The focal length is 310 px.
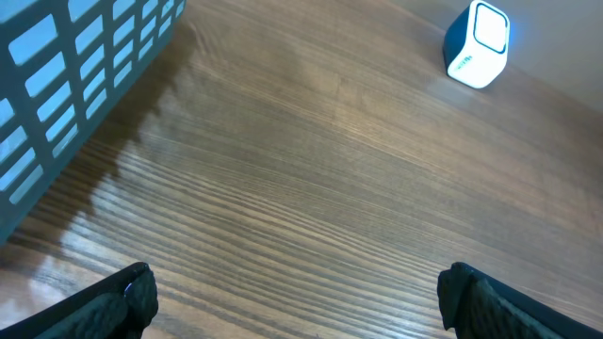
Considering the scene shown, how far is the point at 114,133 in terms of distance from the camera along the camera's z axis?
0.902ft

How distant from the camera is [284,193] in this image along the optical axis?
0.310 metres

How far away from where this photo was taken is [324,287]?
0.920 ft

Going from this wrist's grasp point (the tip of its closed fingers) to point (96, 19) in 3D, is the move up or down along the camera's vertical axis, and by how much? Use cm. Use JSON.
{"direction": "up", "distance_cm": 12.0}

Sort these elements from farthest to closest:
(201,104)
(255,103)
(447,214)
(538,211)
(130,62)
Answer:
(538,211) → (447,214) → (255,103) → (201,104) → (130,62)

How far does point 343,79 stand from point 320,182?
0.175 m

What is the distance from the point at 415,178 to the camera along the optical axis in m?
0.391

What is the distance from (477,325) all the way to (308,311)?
0.206 m

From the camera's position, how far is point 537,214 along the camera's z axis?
451mm

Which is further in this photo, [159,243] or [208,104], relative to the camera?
[208,104]

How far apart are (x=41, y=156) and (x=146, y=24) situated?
12.5 cm

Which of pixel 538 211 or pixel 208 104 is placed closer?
pixel 208 104

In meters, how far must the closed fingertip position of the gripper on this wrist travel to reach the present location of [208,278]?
0.179

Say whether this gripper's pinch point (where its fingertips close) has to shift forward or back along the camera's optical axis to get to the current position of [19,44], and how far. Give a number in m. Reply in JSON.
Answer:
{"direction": "forward", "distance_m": 0.033}

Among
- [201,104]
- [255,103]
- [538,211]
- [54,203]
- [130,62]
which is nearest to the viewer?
[54,203]

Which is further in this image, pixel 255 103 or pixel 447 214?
pixel 447 214

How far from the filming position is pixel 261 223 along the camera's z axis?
0.287 m

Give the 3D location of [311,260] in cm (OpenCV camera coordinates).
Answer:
(0.8, 8.5, 28.8)

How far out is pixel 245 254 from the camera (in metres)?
0.268

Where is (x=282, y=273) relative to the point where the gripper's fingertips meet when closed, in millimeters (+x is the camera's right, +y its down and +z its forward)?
(-17, 58, 177)

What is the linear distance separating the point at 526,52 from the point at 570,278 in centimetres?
47.4

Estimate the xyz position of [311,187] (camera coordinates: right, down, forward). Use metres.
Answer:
(0.010, 0.019, 0.326)

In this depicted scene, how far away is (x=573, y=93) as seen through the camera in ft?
2.311

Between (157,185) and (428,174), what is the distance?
32.2cm

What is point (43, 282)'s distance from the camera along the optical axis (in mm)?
209

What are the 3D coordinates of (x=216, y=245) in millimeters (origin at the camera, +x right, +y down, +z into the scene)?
(-74, 65, 262)
